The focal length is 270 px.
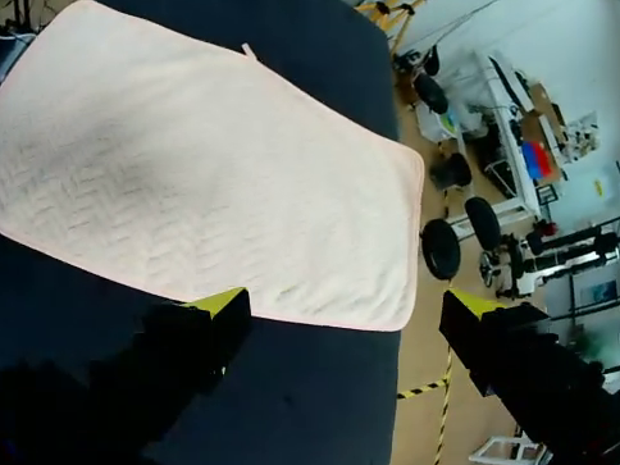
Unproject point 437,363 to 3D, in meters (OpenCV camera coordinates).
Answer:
(0.755, 0.847, 1.414)

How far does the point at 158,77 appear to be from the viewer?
27.2 centimetres

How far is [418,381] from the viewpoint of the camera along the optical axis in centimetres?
130.2

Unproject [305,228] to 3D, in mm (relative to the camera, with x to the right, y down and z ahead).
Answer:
(-6, -5, 343)

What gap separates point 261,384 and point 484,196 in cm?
274.1

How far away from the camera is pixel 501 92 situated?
1381 millimetres

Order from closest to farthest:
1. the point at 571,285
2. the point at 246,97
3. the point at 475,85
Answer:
the point at 246,97
the point at 475,85
the point at 571,285

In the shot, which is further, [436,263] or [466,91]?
[466,91]

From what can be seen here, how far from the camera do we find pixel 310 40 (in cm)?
43.9

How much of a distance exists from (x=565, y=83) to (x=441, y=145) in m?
1.746

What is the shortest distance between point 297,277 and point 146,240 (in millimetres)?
178

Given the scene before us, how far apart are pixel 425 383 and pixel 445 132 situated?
1.771m

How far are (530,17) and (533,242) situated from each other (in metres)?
2.006

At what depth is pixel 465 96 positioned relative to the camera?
2.022 meters

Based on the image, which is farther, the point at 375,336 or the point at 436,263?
the point at 436,263

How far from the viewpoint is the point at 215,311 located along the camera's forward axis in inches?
3.26

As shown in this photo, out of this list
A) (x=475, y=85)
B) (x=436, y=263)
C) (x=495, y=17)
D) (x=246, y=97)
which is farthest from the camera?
(x=475, y=85)

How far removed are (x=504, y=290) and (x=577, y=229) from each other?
244.8 centimetres

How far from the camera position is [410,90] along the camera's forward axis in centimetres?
185.5

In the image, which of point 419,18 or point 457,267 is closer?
point 457,267

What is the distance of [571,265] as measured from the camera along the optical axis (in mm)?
1553

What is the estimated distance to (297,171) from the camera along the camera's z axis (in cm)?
35.7

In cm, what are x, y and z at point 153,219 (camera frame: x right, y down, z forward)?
(-16.6, -0.9, 24.9)
